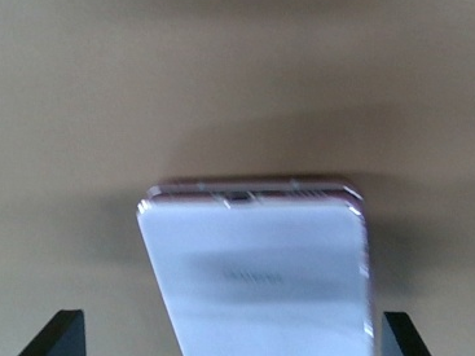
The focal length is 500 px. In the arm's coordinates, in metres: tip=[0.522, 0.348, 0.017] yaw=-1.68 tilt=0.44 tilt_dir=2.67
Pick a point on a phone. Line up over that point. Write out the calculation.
Phone: pixel (259, 258)
Spot straight below the gripper: (239, 303)
Gap right in the picture ≈ 0.008 m
Gap up in the picture ≈ 0.022 m
Picture right, in the arm's axes = (cos(yaw), sin(yaw)) = (cos(-1.68), sin(-1.68)) = (-0.109, -0.994)
Picture up, in the arm's axes = (-sin(yaw), cos(yaw)) = (0.994, -0.109)
Move = gap right × picture right + gap up × picture up = 0.008 × (-0.109, -0.994) + 0.022 × (0.994, -0.109) = (0.021, -0.010) m
Goal = tip + move = (0.522, 0.348) + (0.021, -0.010) = (0.543, 0.338) m
Distance to move = √(0.021² + (-0.010)²) = 0.023 m
Lined up before the move (within 0.02 m)? 0.023 ≥ 0.02, so no
